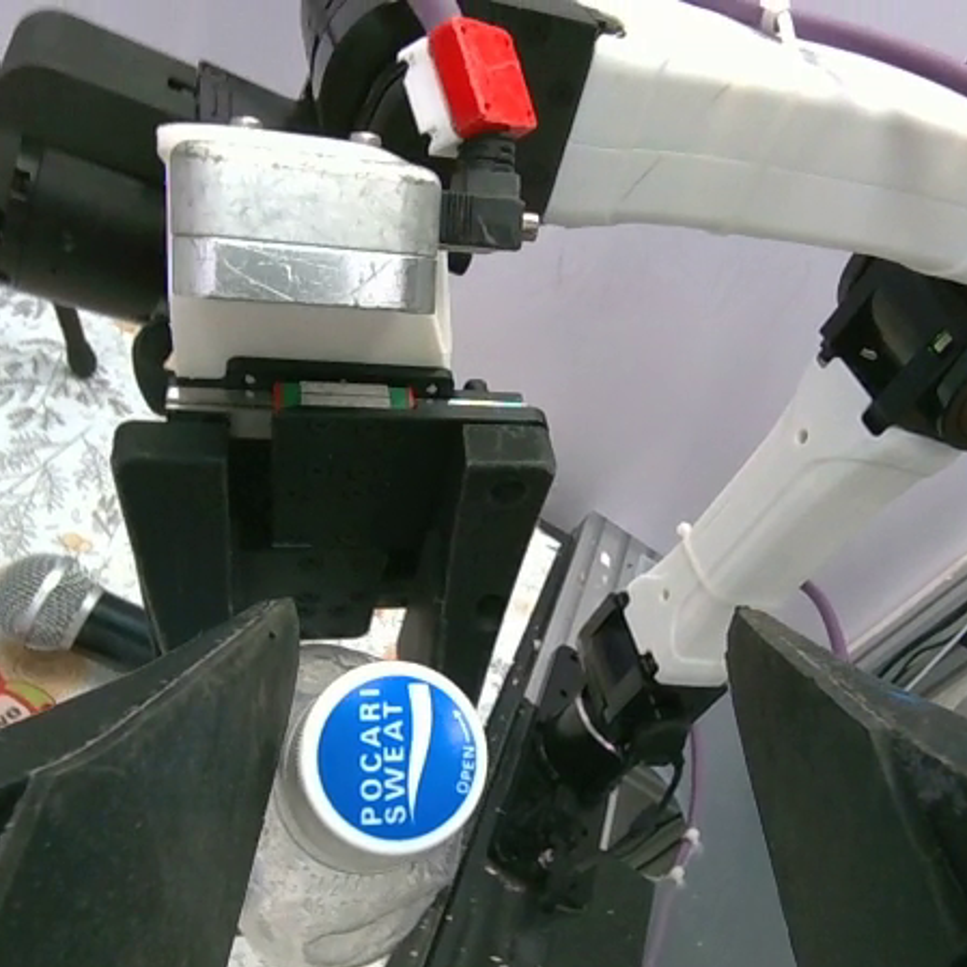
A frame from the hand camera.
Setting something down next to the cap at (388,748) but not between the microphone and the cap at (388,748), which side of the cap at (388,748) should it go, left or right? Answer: right
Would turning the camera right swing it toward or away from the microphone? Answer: away from
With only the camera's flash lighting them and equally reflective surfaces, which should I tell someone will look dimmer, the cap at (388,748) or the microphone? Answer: the microphone
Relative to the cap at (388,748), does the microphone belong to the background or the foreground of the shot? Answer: the background
